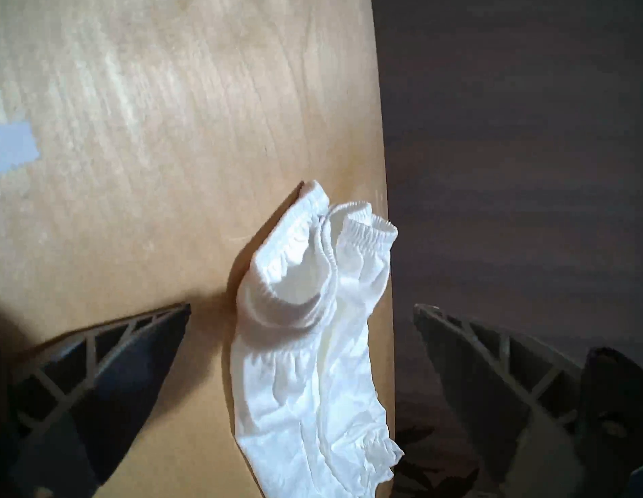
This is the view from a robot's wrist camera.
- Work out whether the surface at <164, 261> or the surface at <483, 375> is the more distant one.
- The surface at <164, 261>
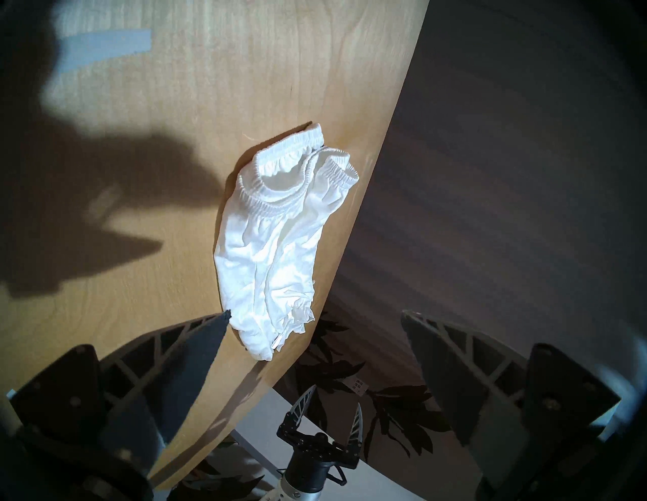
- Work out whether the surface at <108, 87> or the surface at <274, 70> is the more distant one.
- The surface at <274, 70>
